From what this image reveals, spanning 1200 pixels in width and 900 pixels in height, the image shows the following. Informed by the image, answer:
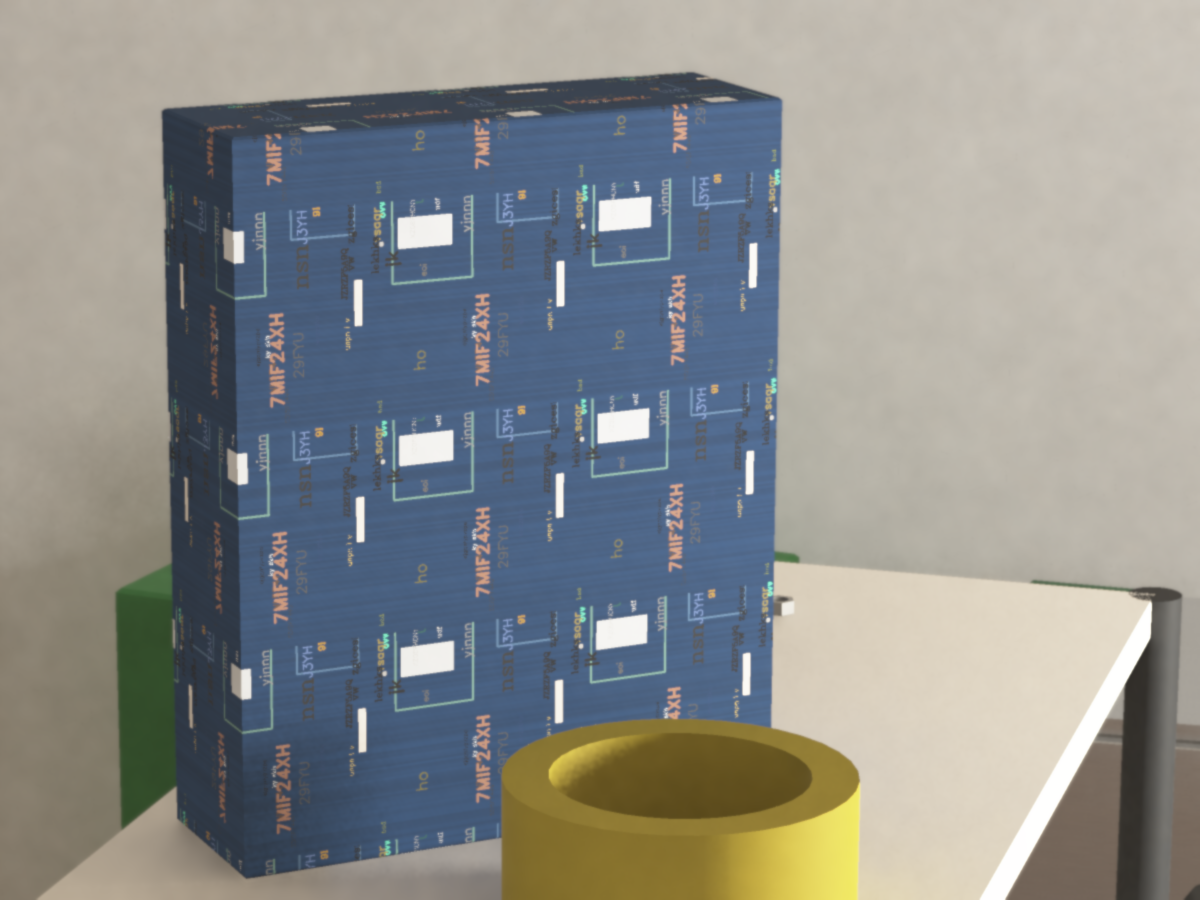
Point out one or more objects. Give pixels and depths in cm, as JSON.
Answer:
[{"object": "nut", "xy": [783, 605], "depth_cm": 143.6}]

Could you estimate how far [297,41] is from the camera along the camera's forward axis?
3.841 meters

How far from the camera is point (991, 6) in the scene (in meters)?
3.677

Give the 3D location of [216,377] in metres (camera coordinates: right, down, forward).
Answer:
(-0.113, -0.021, 1.141)

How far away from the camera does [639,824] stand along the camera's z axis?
107.3 cm

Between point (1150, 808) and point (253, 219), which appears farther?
point (1150, 808)

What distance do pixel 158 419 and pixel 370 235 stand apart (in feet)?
9.390

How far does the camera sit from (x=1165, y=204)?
368.5cm

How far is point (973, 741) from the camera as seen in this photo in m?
1.296

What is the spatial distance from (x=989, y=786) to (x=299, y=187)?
0.311 m

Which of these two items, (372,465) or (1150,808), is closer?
(372,465)

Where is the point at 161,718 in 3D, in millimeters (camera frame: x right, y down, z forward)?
(-405, 248, 3578)

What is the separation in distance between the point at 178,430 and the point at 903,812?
26.0 cm

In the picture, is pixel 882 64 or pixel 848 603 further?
pixel 882 64

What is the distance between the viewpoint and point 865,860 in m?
1.185

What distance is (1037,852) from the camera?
2.683m

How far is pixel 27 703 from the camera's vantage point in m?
4.082

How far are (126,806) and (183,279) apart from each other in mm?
2508
